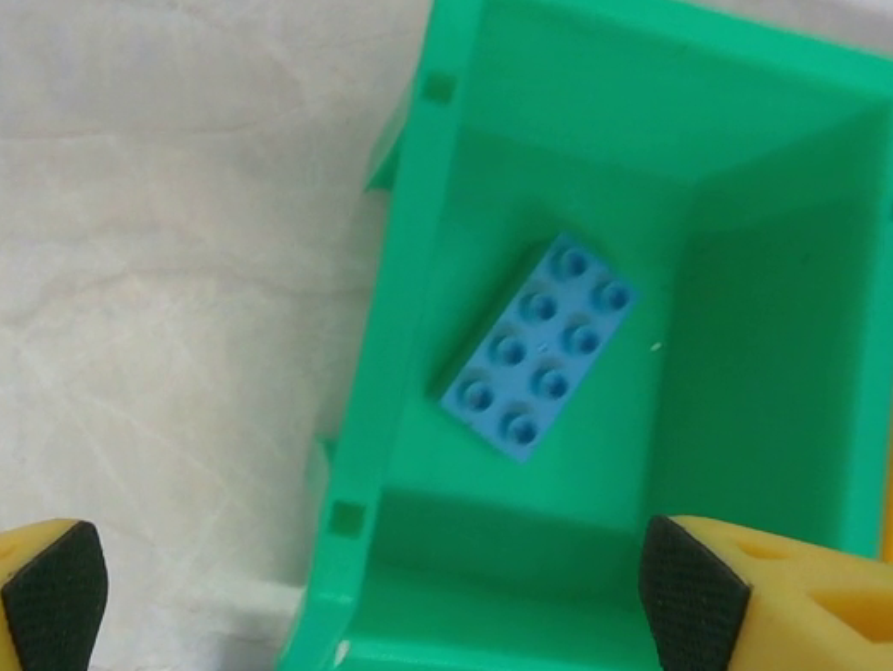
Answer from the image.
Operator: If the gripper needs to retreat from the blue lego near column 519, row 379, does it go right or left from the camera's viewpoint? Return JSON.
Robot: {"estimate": "left"}
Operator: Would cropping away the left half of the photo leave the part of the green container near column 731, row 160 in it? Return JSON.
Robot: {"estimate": "yes"}
